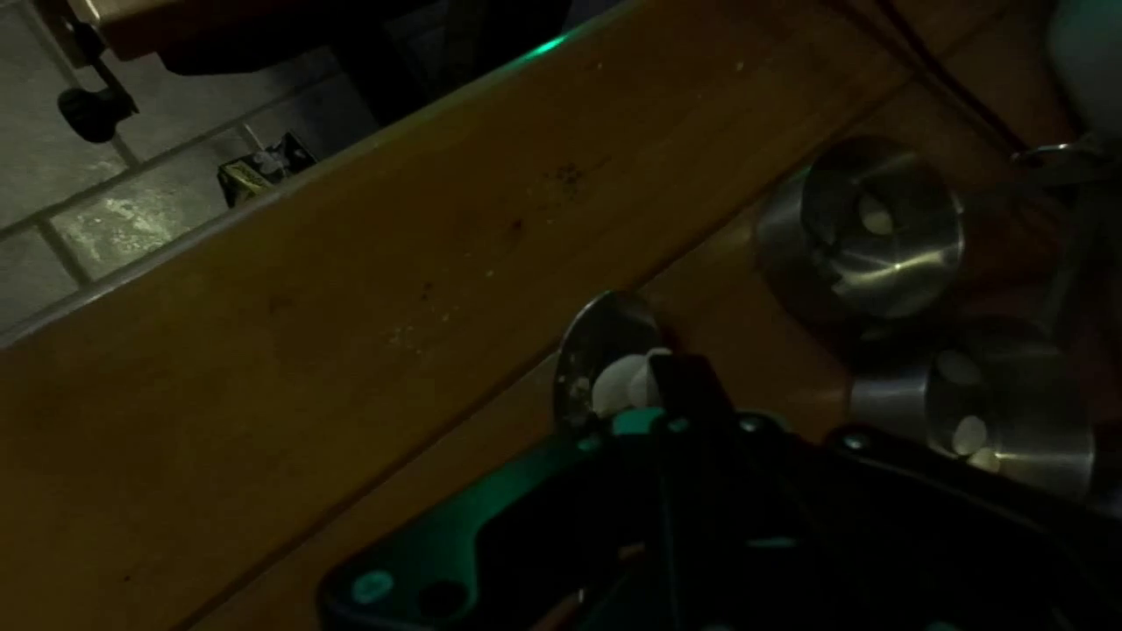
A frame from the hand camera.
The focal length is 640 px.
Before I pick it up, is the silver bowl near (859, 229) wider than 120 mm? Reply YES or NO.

NO

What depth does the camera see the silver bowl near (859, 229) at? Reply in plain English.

Looks like 236 mm.

